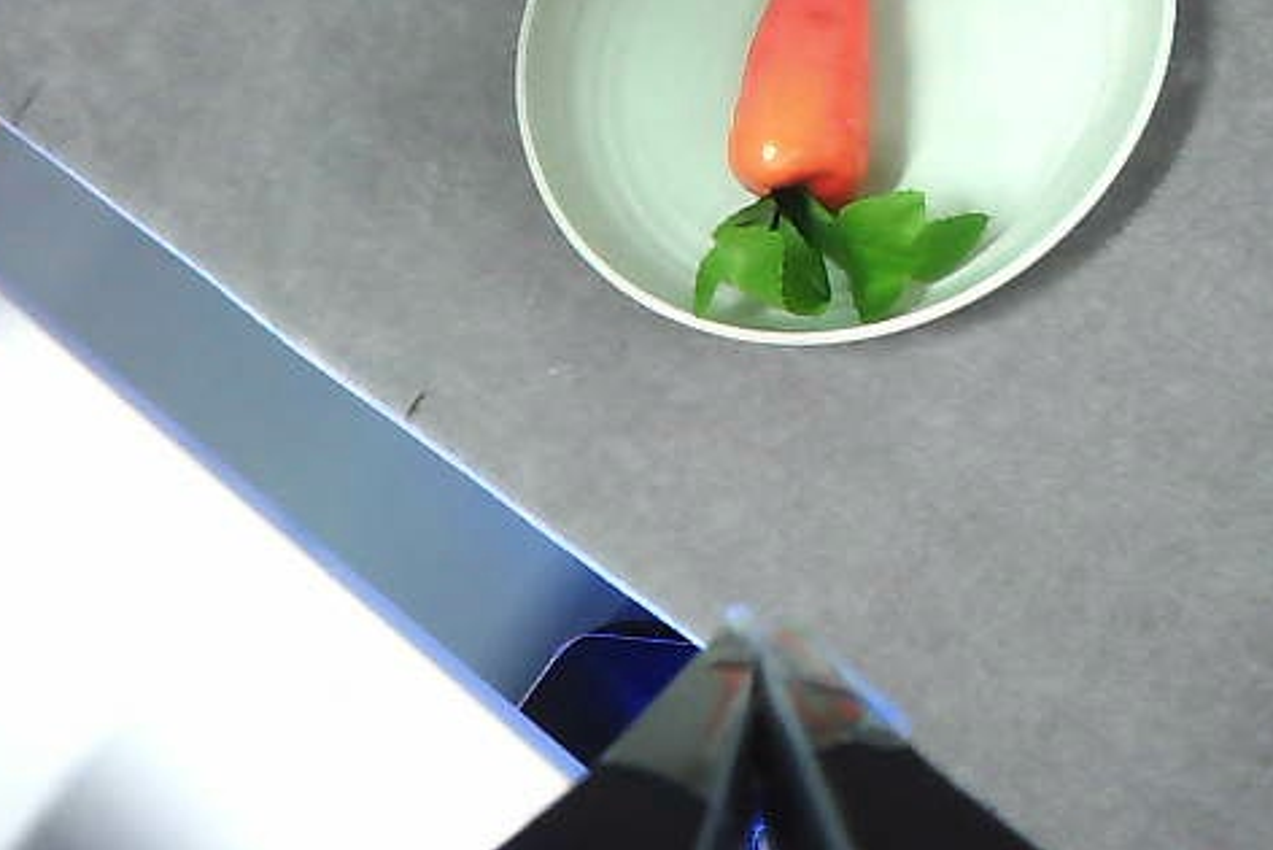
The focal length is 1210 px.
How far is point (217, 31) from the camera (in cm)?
45.7
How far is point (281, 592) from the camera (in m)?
0.394
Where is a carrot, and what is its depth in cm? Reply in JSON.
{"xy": [802, 117], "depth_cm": 34.5}
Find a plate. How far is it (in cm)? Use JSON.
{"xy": [1023, 9], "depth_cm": 37.4}
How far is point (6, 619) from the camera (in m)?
0.417
